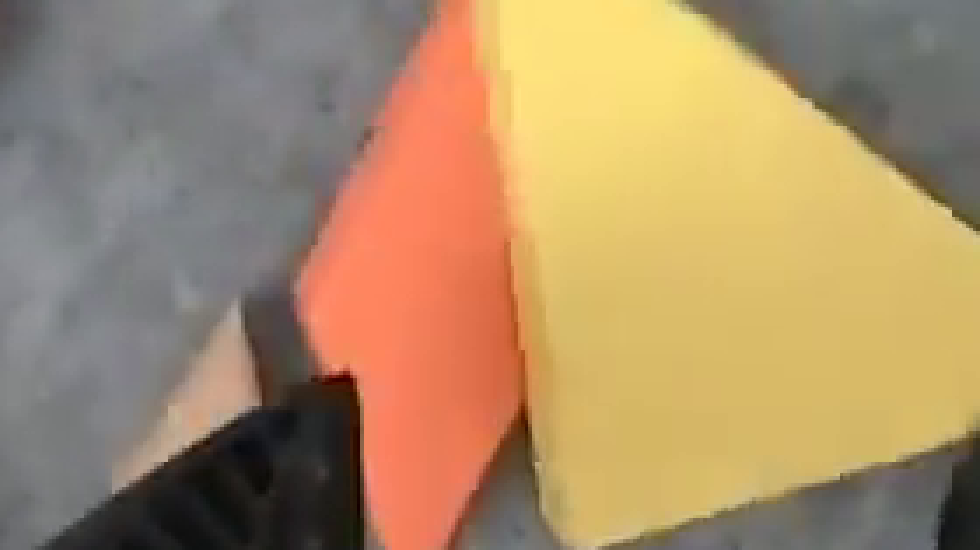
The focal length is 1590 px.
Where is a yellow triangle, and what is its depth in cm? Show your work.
Location: (754, 313)
Edge pixels: (536, 452), (811, 106)
Apparent size = sqrt((811 - 536)^2 + (452 - 106)^2) = 442 px
True size ≈ 4.4 cm
Depth = focal length * true size / apparent size = 1590 * 4.4 / 442 = 15.8 cm
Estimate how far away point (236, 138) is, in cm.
15.7
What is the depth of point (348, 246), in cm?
15.4
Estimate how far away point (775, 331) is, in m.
0.159
